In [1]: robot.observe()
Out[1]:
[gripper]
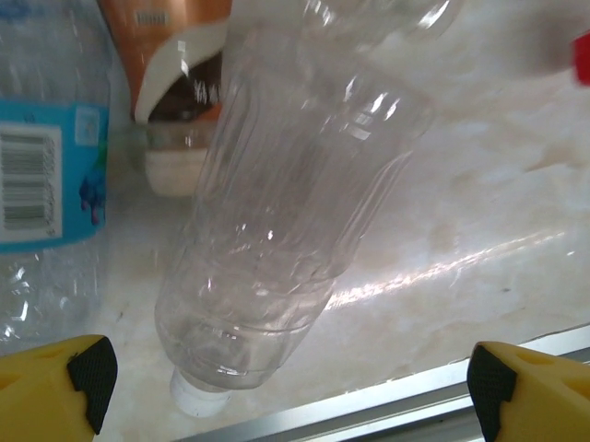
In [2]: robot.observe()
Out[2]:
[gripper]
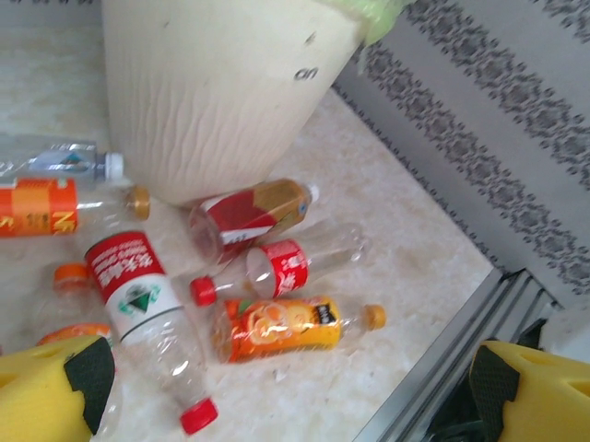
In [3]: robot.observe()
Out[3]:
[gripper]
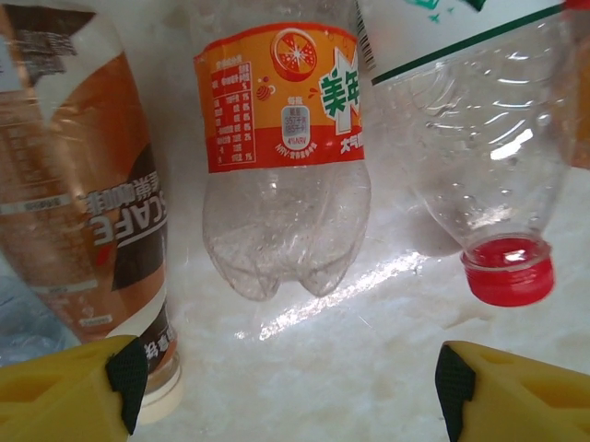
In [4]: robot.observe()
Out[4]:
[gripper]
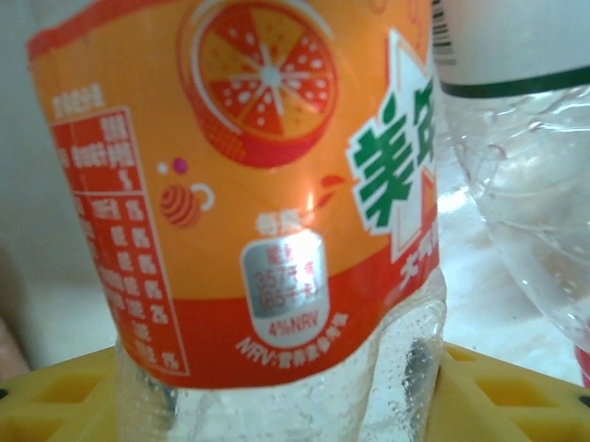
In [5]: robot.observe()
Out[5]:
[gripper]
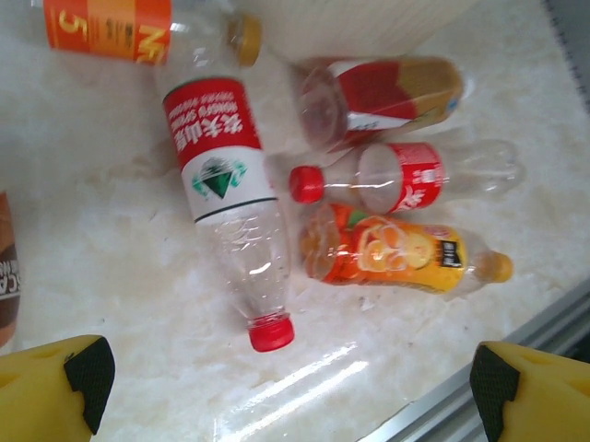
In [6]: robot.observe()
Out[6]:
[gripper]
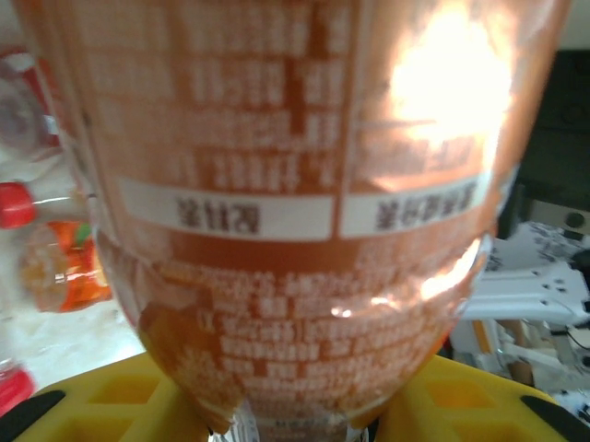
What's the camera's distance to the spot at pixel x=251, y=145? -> 4.0 cm.
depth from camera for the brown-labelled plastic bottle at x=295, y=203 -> 4.2 cm.
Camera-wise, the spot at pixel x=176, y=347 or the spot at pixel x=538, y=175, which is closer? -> The spot at pixel x=176, y=347.
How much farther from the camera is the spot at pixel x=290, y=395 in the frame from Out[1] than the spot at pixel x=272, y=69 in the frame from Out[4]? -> 15.3 cm.
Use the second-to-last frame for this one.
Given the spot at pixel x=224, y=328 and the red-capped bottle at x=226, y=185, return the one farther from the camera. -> The spot at pixel x=224, y=328.
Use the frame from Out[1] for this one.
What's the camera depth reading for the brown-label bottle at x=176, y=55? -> 12.5 cm.
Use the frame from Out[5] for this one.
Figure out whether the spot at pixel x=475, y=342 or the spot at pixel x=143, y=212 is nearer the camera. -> The spot at pixel x=143, y=212.
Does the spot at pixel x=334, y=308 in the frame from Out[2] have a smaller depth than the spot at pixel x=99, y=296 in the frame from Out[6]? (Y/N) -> N.
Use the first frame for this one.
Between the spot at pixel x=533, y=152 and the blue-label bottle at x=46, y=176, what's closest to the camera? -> The blue-label bottle at x=46, y=176.
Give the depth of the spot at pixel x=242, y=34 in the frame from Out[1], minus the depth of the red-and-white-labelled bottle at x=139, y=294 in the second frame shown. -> -16.4 cm.
